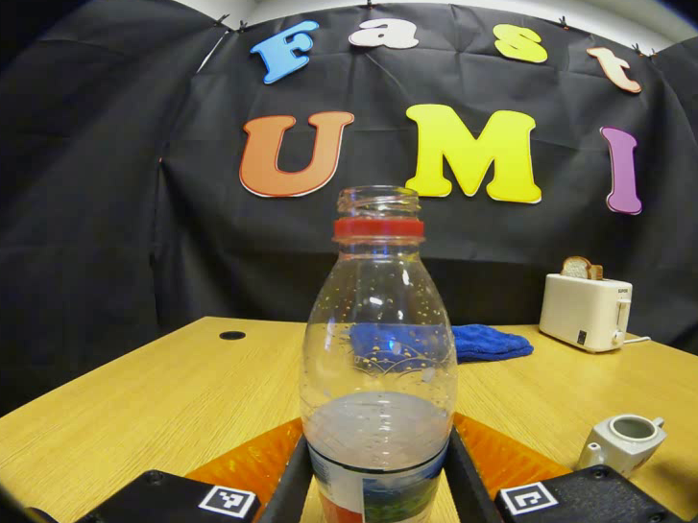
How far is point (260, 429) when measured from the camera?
0.239 m

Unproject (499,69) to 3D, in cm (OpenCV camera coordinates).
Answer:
(42.2, -68.2, 66.2)

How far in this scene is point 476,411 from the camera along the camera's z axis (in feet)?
0.907

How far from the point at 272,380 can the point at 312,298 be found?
13.57 inches

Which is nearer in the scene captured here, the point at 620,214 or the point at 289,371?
the point at 289,371

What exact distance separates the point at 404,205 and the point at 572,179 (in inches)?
30.75

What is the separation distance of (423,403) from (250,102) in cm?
92.5

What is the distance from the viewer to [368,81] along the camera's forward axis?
0.724 meters

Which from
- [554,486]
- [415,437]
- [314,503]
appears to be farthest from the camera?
[314,503]

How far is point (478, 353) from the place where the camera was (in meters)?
0.434

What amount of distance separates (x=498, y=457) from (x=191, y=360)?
438 millimetres

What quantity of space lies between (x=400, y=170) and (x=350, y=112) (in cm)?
23.9

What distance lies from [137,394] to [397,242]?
1.189 ft

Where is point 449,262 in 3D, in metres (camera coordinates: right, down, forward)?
(0.224, 0.000, 0.651)

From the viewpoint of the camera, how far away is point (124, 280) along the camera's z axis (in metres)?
0.583

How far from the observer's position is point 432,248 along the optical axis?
25.81 inches

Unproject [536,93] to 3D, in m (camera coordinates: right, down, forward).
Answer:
(0.517, -0.583, 0.636)

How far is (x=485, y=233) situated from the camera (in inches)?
25.38

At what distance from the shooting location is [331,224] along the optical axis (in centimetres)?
68.5

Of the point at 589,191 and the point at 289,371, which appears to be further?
the point at 589,191

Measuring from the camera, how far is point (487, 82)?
26.14 inches

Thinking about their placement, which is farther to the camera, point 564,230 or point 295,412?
point 564,230

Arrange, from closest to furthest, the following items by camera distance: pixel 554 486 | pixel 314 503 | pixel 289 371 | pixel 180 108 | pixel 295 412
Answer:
pixel 554 486, pixel 314 503, pixel 295 412, pixel 289 371, pixel 180 108
